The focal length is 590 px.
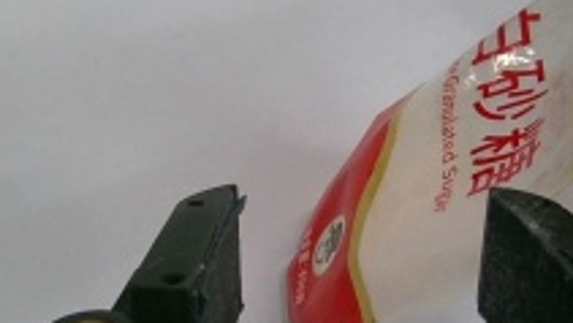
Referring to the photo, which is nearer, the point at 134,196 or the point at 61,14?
the point at 134,196

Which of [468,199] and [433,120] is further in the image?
[433,120]

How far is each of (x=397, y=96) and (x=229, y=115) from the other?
0.10m

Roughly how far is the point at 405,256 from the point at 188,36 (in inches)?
6.53

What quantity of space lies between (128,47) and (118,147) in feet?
0.17

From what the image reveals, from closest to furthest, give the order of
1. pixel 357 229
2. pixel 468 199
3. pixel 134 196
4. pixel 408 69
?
1. pixel 468 199
2. pixel 357 229
3. pixel 134 196
4. pixel 408 69

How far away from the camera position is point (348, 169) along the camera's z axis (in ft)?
0.70

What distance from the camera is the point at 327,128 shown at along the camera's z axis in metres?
0.28

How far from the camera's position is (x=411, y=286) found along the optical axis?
0.15 metres

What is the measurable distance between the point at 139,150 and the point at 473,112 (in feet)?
0.42

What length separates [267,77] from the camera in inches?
11.33

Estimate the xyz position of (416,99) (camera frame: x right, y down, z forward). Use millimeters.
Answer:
(44, -20, 199)

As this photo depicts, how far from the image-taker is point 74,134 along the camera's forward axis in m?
0.23

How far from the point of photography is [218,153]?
252 millimetres

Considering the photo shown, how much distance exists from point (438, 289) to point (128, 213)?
4.86 inches

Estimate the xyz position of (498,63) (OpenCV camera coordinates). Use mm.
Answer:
(63, -29, 177)

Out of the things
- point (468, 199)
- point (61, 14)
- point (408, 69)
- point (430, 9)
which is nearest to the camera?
point (468, 199)

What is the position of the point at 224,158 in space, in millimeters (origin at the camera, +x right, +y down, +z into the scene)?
(-26, -1, 251)

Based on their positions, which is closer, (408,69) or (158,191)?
(158,191)

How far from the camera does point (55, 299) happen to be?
0.630 ft

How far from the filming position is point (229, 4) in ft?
1.00

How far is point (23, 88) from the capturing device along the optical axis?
23.1cm
